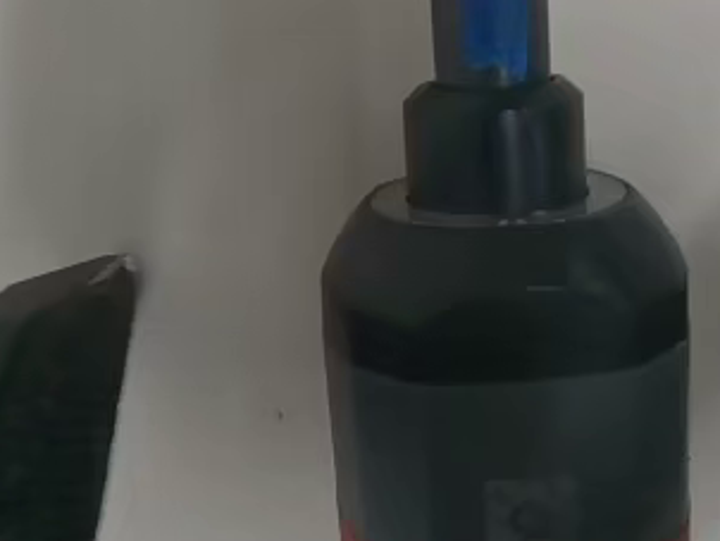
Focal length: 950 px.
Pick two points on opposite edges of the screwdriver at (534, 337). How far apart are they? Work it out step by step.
Actual size ≈ 3.2 cm
Edges: (325, 340), (687, 336)
Apparent size = √((687 − 325)² + (340 − 336)²) = 362 px
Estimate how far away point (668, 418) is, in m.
0.08
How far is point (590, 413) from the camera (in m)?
0.08
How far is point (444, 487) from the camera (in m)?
0.08
